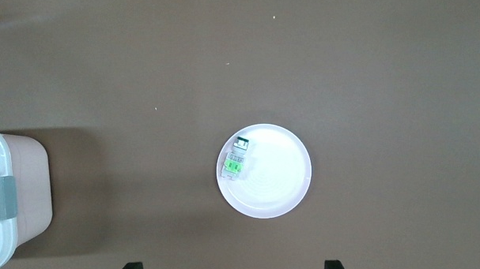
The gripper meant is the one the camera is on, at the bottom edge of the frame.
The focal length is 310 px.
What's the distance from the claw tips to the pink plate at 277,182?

0.449 meters

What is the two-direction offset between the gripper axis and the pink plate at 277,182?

right by 0.059 meters and down by 0.045 meters

